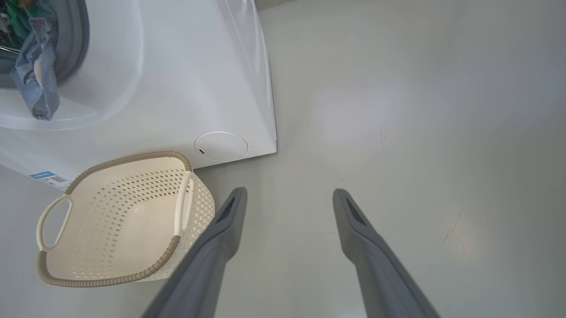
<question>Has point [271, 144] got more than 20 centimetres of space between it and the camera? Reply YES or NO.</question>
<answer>YES.</answer>
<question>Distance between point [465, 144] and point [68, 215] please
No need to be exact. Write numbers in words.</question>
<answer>Seventy-eight centimetres.</answer>
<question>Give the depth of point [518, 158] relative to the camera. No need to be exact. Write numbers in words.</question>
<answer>Thirty-eight centimetres.</answer>
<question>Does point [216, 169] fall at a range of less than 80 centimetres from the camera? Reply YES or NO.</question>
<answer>YES.</answer>
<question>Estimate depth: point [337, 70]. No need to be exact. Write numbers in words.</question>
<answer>Fifty-eight centimetres.</answer>
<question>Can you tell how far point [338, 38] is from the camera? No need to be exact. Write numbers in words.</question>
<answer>Sixty-four centimetres.</answer>
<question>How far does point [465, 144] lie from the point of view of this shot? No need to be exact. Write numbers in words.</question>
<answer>Forty-one centimetres.</answer>
